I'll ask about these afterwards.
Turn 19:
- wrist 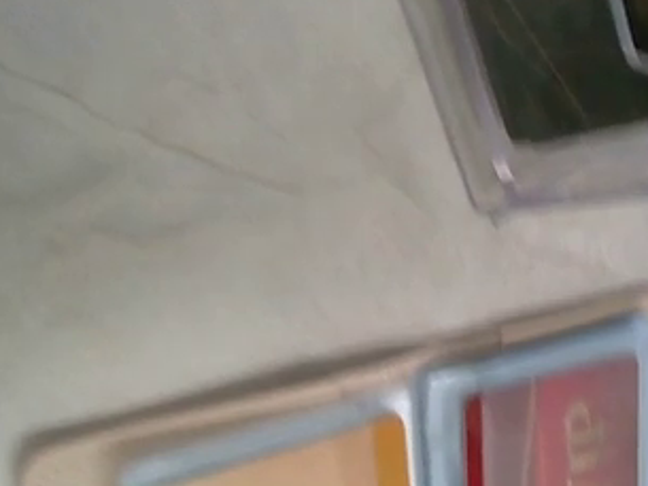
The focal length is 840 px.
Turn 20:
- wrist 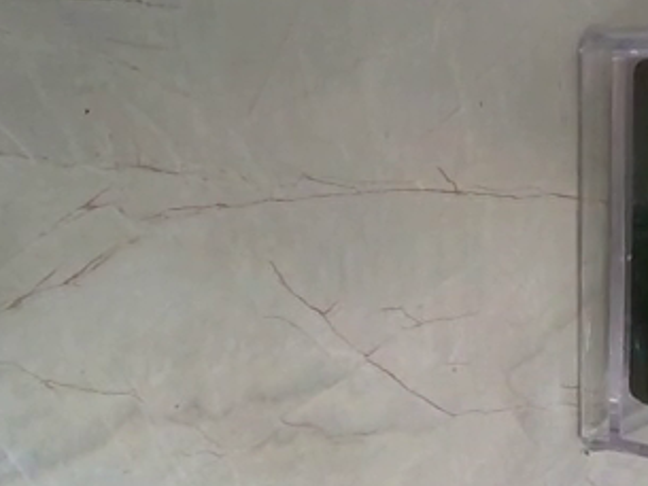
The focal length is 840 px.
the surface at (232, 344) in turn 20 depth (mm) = 154
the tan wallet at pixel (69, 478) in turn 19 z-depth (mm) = 147
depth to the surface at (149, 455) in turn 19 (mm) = 154
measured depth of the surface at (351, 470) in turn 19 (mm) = 163
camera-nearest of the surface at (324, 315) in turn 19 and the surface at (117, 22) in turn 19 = surface at (117, 22) in turn 19
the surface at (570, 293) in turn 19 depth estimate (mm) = 198
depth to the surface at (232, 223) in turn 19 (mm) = 157
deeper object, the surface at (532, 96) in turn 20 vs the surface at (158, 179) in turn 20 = surface at (532, 96) in turn 20
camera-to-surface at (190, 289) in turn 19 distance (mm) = 154
